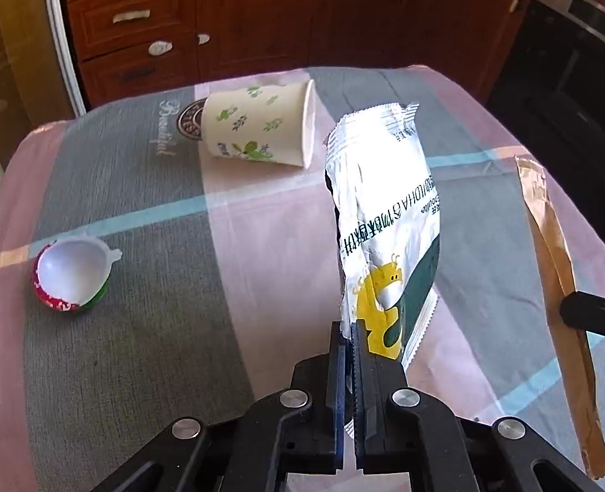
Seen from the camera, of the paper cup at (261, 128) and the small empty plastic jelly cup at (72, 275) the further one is the paper cup.
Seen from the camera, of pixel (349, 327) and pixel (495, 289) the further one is pixel (495, 289).
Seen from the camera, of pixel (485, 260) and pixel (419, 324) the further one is pixel (485, 260).
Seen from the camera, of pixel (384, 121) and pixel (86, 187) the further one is pixel (86, 187).
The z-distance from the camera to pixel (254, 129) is 0.231 meters.
